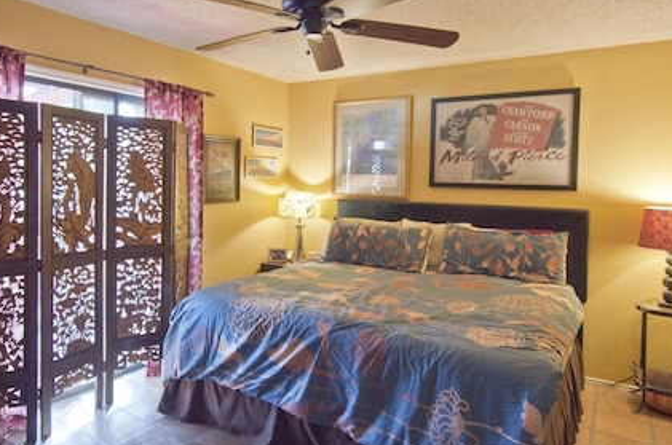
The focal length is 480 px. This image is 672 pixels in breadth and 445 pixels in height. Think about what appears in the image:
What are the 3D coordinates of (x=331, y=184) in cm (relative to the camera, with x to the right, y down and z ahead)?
(-7, -40, 495)

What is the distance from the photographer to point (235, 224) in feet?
14.5

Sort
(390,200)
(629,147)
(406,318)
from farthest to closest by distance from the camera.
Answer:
(390,200) → (629,147) → (406,318)

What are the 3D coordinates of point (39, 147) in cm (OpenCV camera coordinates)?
(-166, -42, 248)

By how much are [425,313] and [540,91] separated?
2348 mm

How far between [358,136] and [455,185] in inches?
42.0

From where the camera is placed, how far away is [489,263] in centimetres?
363

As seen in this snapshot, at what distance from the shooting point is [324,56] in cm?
252

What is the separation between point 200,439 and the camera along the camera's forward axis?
8.74 feet

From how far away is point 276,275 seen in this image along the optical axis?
11.0 ft

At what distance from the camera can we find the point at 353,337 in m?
2.31

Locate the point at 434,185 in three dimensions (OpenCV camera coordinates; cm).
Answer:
(87, -34, 442)

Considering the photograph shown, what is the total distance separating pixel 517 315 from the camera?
2.66 meters

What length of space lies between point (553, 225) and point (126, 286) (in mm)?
3188

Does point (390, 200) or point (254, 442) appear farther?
point (390, 200)

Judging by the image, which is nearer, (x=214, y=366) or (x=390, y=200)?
(x=214, y=366)

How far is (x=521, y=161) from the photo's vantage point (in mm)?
4082

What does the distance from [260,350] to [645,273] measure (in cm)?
288

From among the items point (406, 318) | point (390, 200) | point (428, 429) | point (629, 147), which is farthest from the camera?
point (390, 200)

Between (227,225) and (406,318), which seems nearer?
(406,318)

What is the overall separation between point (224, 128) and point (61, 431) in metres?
2.64

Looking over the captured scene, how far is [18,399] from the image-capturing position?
2519 millimetres

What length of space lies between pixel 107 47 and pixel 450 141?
2.91 m
